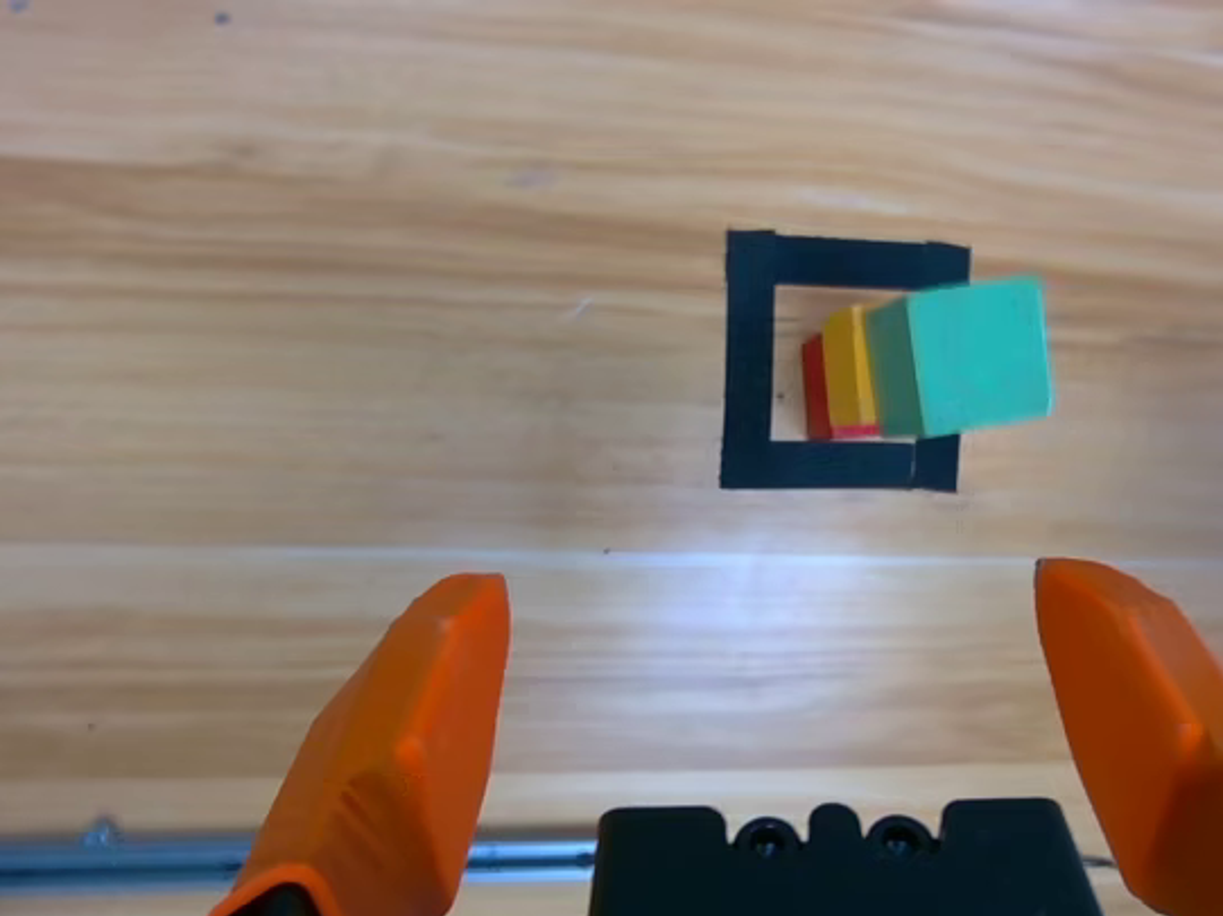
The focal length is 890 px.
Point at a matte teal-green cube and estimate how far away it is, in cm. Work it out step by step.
Location: (979, 338)
Edge pixels: (972, 285), (986, 425)
Size in the image = √((986 − 972)² + (425 − 285)²) = 141 px
Physical size ≈ 3.9 cm
Depth = focal length × physical size ÷ size in the image = 890 × 3.9 ÷ 141 = 24.6 cm
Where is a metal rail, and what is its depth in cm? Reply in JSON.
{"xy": [100, 860], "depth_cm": 34.3}
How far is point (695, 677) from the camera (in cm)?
37.0
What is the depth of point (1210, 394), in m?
0.39
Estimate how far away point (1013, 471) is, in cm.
38.0
